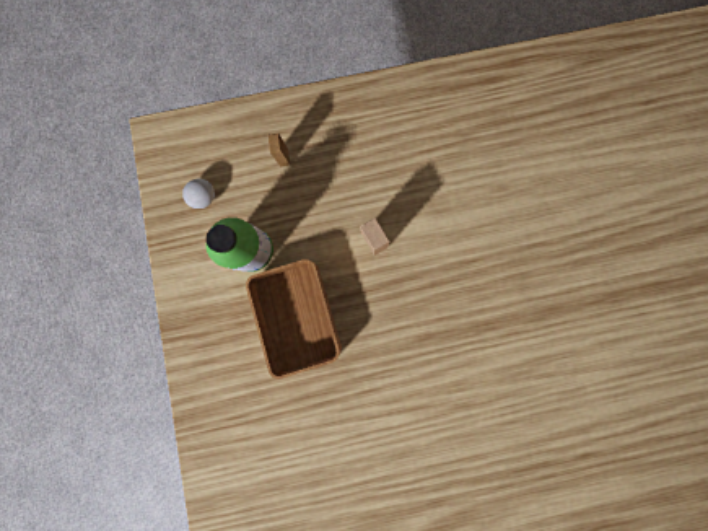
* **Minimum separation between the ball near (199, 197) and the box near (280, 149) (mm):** 91 mm
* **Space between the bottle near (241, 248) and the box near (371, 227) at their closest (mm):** 119 mm
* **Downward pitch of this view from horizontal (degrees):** 86 deg
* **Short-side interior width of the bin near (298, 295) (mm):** 83 mm
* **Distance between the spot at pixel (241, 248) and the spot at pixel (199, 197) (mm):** 135 mm
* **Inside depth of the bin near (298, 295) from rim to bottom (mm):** 42 mm
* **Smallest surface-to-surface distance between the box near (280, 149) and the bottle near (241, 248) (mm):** 90 mm
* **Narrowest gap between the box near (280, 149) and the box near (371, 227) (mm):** 136 mm
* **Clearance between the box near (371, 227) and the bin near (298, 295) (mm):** 72 mm
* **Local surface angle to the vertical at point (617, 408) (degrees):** 90 deg
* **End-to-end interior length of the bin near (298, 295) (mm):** 124 mm
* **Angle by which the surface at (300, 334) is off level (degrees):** 0 deg
